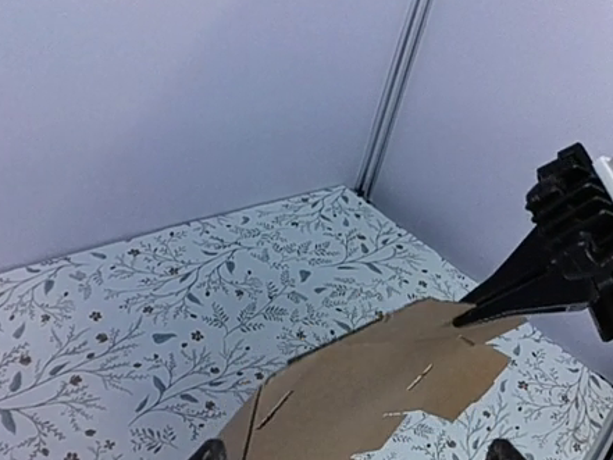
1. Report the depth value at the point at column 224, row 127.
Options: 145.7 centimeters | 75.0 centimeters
75.0 centimeters
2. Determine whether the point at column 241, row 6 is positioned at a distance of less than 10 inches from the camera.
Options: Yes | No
No
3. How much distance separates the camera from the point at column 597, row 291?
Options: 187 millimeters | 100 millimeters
187 millimeters
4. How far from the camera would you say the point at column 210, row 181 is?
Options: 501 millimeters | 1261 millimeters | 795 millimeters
795 millimeters
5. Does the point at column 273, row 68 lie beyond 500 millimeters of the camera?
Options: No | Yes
Yes
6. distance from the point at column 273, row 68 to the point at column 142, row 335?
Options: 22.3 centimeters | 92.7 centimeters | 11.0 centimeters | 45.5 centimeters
45.5 centimeters
